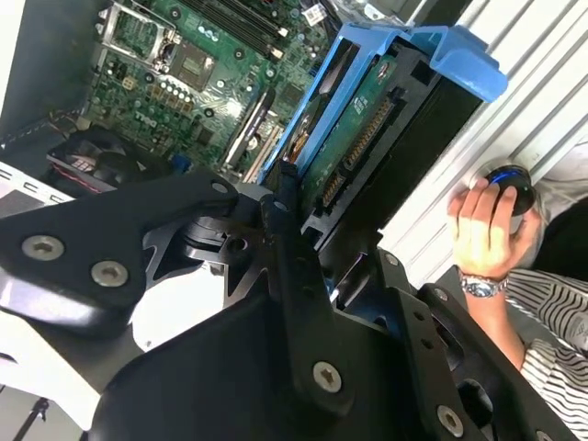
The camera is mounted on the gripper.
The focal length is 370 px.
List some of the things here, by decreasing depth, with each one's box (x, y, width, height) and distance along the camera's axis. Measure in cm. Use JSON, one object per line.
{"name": "silver wristwatch", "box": [460, 272, 49, 26], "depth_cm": 53.1}
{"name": "green computer motherboard", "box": [85, 0, 245, 178], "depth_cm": 41.2}

